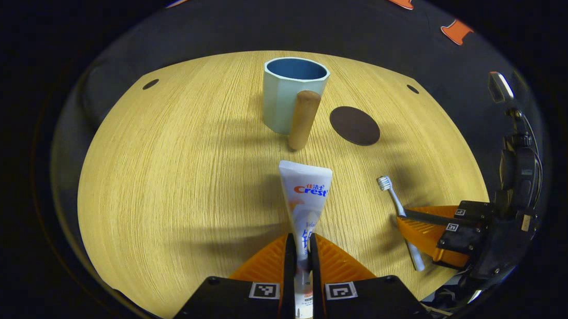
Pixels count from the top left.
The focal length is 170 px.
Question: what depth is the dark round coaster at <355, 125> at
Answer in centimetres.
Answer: Approximately 26.4 centimetres.

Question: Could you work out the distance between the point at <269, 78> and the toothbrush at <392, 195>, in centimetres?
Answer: Around 23.7 centimetres, point to point.

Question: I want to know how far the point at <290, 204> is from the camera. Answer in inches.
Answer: Approximately 5.2 inches.

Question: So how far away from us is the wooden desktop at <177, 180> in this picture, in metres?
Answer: The depth is 0.190 metres.

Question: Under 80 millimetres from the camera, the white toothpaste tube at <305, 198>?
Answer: no

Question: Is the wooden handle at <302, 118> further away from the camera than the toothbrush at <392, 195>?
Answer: no

